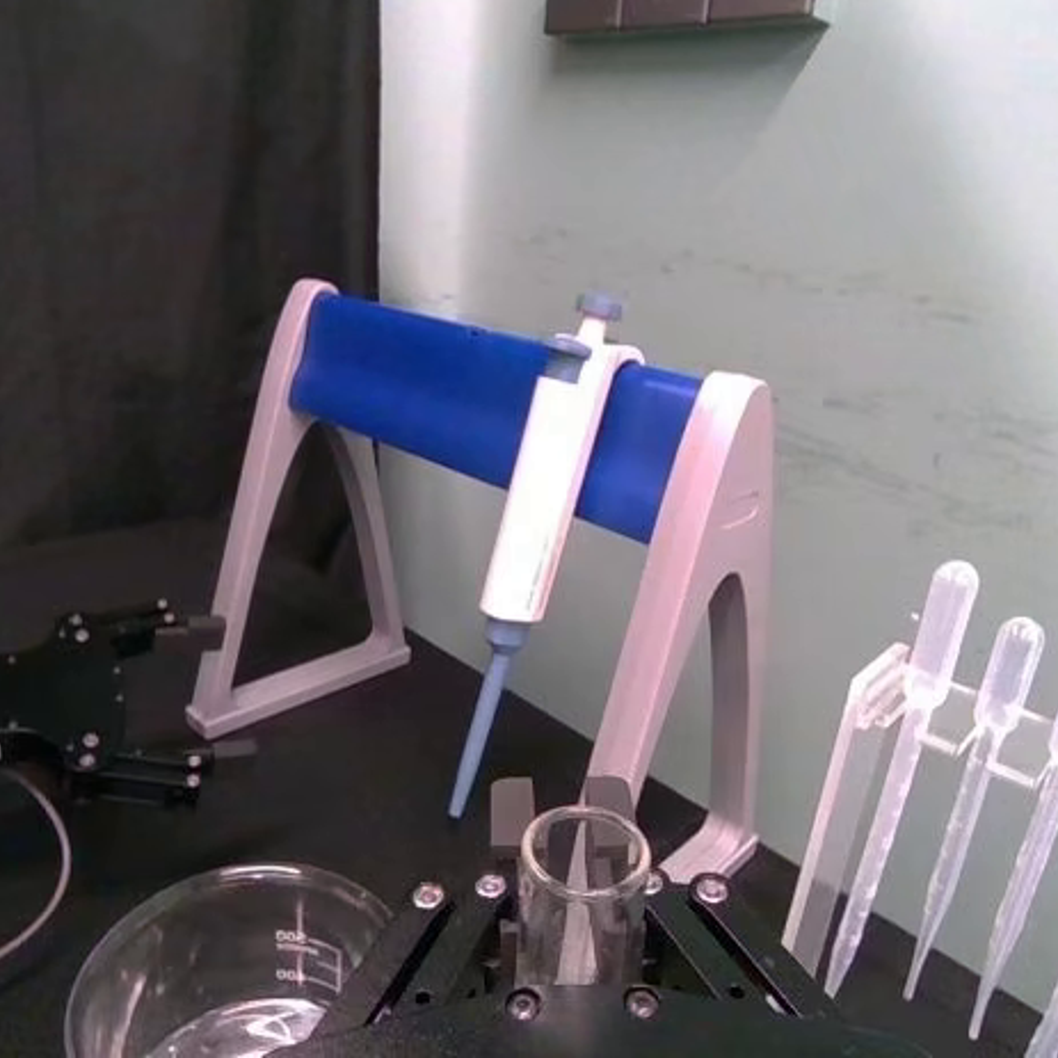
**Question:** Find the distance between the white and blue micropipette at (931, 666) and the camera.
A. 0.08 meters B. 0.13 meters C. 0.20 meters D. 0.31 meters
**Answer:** D

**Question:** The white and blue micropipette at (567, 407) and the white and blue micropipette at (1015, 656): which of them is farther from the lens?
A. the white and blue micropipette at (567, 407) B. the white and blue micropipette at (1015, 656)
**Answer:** A

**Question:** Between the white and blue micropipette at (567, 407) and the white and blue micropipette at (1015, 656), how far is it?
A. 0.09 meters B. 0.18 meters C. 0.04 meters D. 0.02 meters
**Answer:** B

